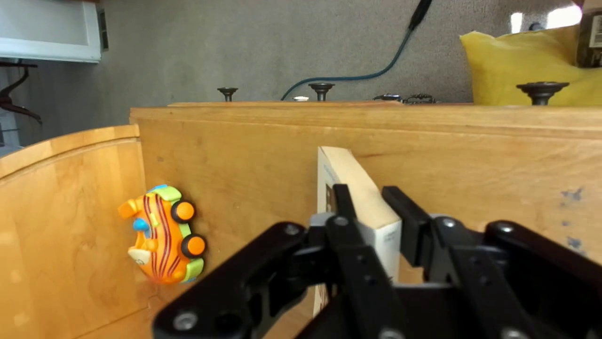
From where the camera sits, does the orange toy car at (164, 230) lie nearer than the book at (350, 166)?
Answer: No
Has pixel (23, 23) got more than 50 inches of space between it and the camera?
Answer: Yes
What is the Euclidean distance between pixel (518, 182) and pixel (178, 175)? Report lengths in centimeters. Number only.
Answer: 38
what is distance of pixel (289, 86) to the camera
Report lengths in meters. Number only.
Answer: 1.33
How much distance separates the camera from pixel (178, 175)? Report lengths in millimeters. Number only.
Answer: 440
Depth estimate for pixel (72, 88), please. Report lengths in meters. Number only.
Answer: 3.49
